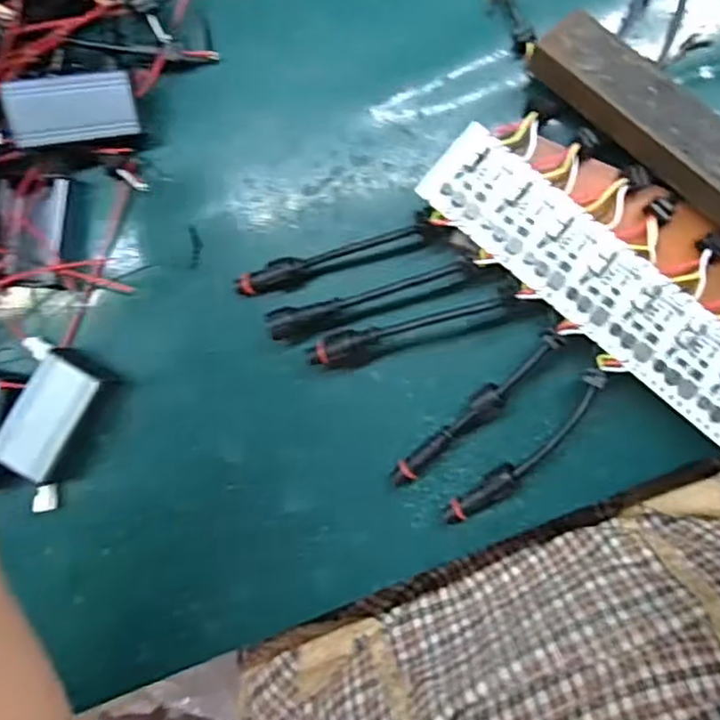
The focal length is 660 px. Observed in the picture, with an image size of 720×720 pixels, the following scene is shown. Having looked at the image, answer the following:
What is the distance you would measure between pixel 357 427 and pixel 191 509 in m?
0.084

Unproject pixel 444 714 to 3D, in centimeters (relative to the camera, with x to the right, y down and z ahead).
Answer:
(4.0, 15.4, 31.7)

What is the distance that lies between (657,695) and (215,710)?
0.267m

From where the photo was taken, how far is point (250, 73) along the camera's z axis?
0.310 meters

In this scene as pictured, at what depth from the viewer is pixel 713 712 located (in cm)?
27.1

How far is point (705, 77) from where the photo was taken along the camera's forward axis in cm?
27.1

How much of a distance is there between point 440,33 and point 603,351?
16.9 centimetres

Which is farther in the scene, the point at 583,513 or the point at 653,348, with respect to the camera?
the point at 583,513

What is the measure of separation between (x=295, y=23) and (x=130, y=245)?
0.431 ft

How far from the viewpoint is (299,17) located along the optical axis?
30.5 centimetres

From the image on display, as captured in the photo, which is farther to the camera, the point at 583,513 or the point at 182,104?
the point at 583,513

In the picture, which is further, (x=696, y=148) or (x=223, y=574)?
(x=223, y=574)

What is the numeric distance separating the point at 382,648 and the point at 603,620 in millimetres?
120

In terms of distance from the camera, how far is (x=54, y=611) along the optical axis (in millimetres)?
336

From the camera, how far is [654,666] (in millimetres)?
290

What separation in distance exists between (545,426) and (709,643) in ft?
0.393

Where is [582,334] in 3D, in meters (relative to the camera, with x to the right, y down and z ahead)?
(0.095, -0.011, 0.270)

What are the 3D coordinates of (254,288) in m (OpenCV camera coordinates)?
(-0.046, -0.034, 0.306)

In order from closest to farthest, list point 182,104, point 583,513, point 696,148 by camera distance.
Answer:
point 696,148 < point 182,104 < point 583,513

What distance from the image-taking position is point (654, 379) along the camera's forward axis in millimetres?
266

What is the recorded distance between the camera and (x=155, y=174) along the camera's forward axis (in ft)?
1.039

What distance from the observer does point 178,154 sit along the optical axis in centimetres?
31.7

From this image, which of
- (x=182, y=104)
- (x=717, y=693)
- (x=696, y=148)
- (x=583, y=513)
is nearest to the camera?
(x=696, y=148)
